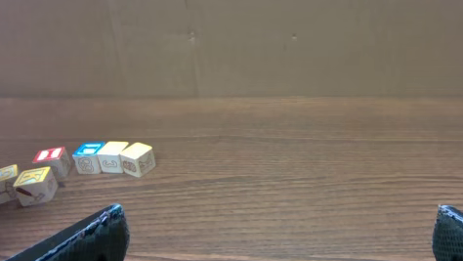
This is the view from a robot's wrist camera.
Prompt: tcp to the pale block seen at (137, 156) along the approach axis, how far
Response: 26.2 centimeters

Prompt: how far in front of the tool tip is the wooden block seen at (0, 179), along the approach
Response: 21.7 centimeters

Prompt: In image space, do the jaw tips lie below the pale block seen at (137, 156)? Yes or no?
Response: yes

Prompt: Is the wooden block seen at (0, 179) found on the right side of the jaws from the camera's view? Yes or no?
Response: no

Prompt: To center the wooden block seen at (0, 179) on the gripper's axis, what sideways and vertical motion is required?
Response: 31.9 centimeters to the left, 15.3 centimeters down

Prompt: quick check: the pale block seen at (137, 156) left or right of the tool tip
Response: left

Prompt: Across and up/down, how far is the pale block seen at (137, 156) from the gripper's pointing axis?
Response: 17.9 centimeters to the left, 15.1 centimeters down

